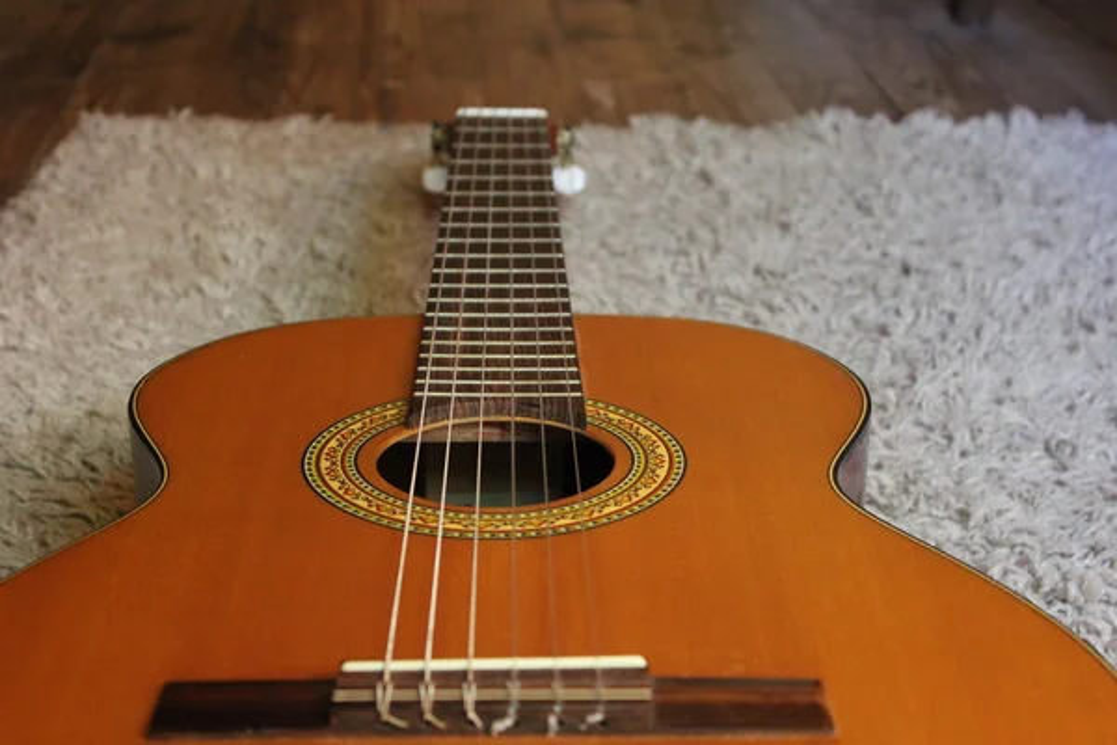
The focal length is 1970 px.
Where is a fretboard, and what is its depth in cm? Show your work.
Location: (499, 284)
Endpoints: (496, 418), (499, 112)
Apparent size = √((499 - 496)² + (418 - 112)²) = 306 px
Physical size ≈ 14.6 cm
Depth = focal length · physical size / apparent size = 1970 · 14.6 / 306 = 94.0 cm
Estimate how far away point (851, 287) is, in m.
1.23
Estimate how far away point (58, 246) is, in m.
1.25
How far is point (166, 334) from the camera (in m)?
1.15
